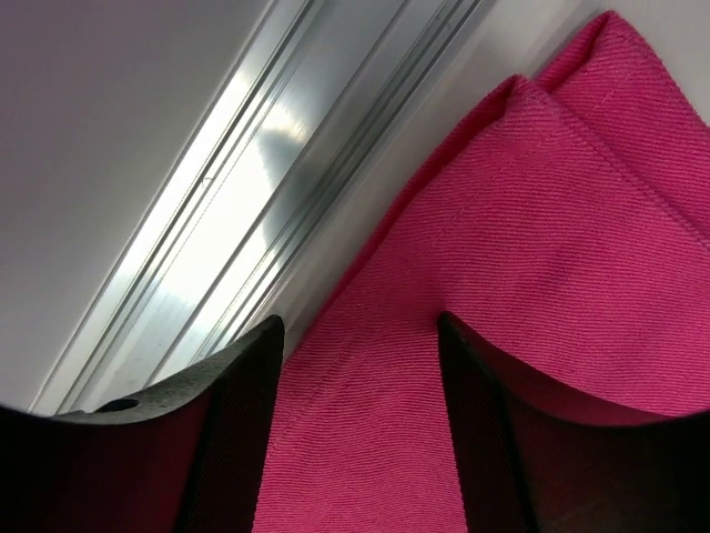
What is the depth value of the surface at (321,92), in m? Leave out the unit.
0.132
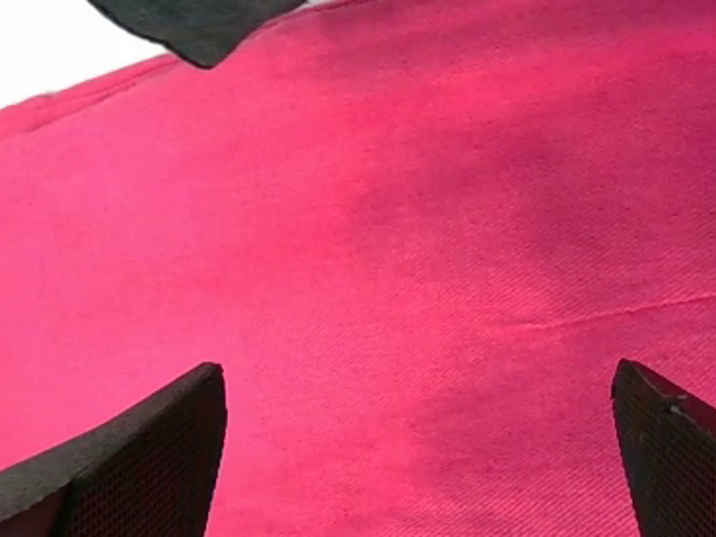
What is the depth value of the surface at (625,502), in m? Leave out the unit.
0.192
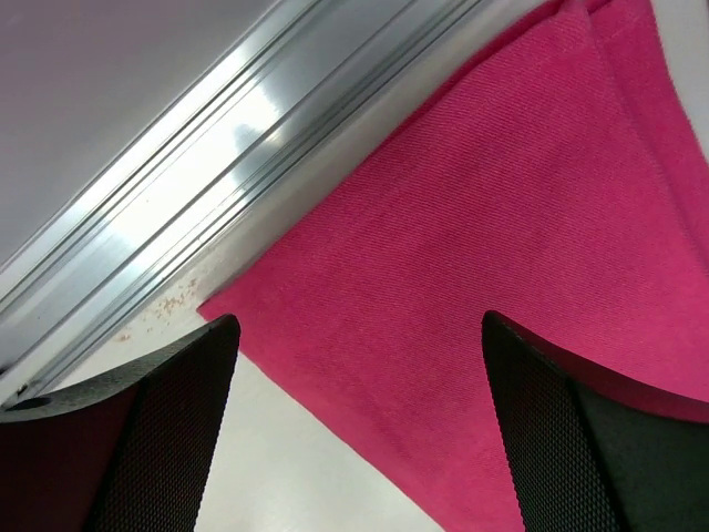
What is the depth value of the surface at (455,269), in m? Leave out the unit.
0.211
